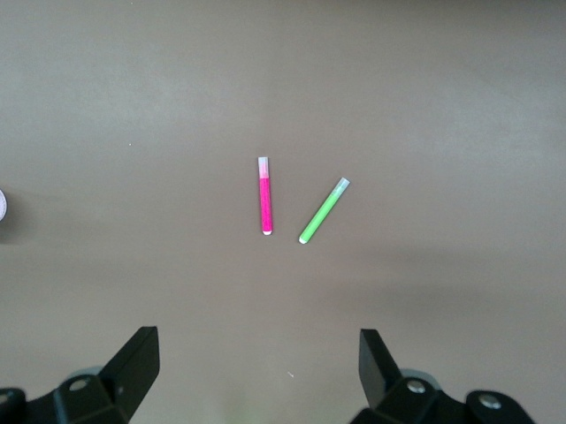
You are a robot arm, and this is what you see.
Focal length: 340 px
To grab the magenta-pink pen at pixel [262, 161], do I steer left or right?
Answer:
left
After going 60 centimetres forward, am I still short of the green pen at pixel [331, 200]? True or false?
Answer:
false
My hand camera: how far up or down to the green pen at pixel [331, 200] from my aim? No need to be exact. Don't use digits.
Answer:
up: three centimetres
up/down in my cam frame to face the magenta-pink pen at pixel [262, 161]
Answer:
up
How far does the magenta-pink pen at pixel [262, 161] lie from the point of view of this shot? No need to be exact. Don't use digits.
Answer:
fifty-eight centimetres
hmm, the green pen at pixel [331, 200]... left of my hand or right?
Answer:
right
